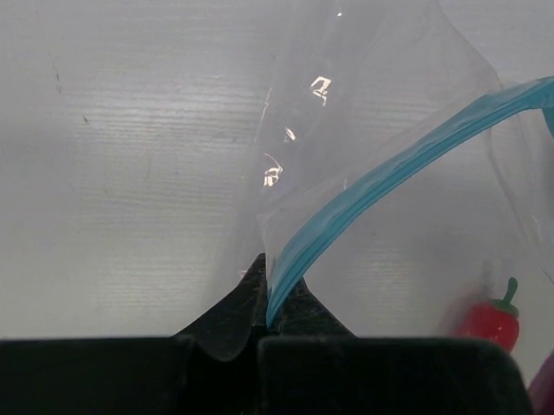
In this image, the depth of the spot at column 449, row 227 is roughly 10.1 in.
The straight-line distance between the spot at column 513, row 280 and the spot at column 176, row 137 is 8.9 in.
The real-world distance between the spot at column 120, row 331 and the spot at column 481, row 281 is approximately 9.4 in.
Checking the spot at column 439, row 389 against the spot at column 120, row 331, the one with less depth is the spot at column 439, row 389.
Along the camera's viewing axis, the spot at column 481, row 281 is 10.3 in out.
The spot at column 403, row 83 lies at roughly 9.7 in from the camera.
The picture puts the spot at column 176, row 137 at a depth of 10.0 in.
